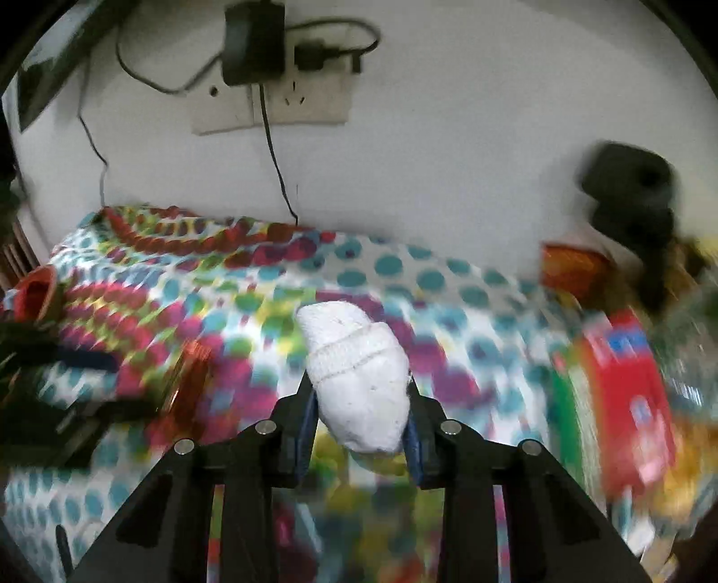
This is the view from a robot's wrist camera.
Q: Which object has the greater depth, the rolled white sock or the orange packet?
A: the orange packet
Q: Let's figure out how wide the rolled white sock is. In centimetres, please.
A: 3.5 cm
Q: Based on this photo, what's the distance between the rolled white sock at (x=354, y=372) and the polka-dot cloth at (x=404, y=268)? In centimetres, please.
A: 14.4 cm
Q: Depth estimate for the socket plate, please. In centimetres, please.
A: 18.6 cm
